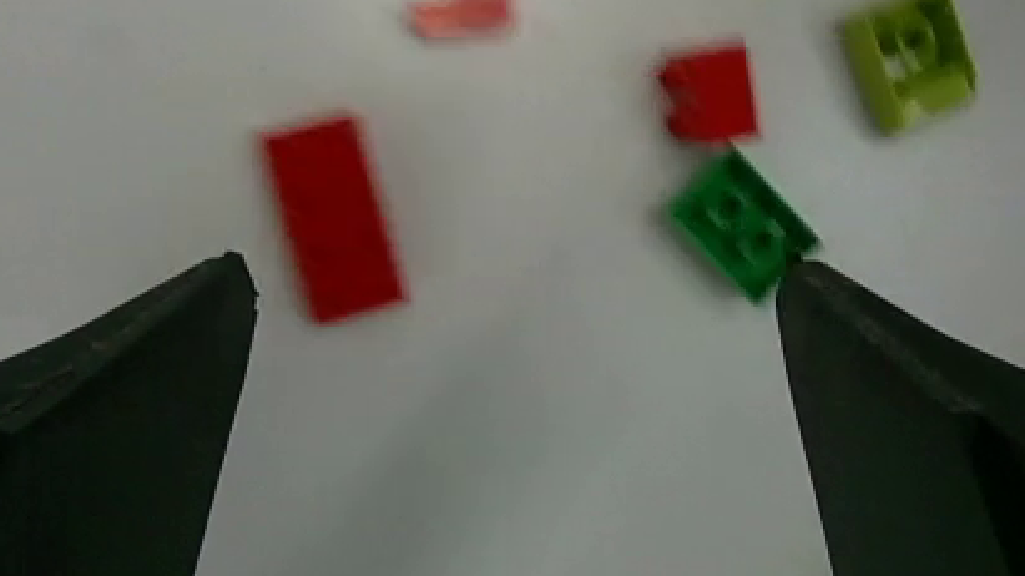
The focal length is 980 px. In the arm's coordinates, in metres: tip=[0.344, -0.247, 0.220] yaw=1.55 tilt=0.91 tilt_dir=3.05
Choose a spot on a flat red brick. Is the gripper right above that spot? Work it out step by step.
Flat red brick: pixel (330, 213)
Where the gripper would land: (485, 230)
Gap right in the image ≈ -0.049 m
Gap up in the image ≈ 0.007 m
Image right, in the arm's axes = (cos(yaw), sin(yaw)) = (cos(1.55), sin(1.55)) = (0.021, 1.000)
Image up, in the arm's axes = (-sin(yaw), cos(yaw)) = (-1.000, 0.021)
Move = gap right · image right + gap up · image up = -0.049 · (0.021, 1.000) + 0.007 · (-1.000, 0.021) = (-0.008, -0.049) m
New position = tip + move = (0.344, -0.247) + (-0.008, -0.049) = (0.336, -0.296) m
Distance to move = √((-0.008)² + (-0.049)²) = 0.050 m
Lined up (within 0.02 m)? 0.050 ≥ 0.02, so no
